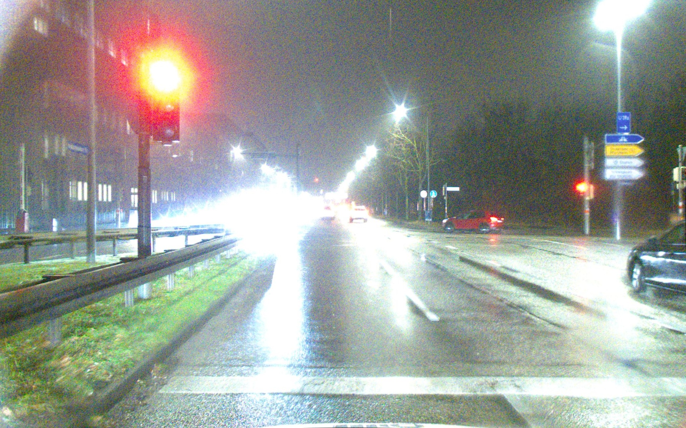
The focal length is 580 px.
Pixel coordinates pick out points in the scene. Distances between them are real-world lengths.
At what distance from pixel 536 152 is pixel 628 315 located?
48692 millimetres

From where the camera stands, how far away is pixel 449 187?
4618cm

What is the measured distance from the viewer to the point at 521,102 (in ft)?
224

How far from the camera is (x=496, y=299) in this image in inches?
405

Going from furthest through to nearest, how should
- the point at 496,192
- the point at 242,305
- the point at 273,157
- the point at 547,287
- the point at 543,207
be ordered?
the point at 496,192
the point at 543,207
the point at 273,157
the point at 547,287
the point at 242,305

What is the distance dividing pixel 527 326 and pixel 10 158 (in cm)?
4450

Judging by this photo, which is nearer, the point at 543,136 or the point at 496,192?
the point at 543,136

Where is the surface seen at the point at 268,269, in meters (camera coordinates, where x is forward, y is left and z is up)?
(14.39, 1.99, -1.41)

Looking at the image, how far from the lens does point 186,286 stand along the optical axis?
382 inches

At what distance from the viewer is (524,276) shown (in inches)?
534

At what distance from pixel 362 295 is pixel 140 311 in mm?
4350

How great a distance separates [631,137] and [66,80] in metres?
46.8

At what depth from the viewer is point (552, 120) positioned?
54161 mm

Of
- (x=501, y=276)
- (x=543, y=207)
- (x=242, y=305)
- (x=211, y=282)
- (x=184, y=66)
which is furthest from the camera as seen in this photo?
(x=543, y=207)

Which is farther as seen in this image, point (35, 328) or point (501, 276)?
point (501, 276)

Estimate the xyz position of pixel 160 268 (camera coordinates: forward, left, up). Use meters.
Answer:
(7.51, 2.45, -0.72)

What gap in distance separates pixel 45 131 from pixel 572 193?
152 ft

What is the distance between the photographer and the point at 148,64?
863cm

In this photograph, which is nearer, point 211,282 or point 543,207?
point 211,282

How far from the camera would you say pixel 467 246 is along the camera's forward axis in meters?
22.6

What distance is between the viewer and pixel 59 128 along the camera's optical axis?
5037 centimetres

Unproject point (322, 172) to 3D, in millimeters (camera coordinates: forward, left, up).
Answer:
(42352, 1885, 2689)

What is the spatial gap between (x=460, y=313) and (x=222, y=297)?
3.71 metres
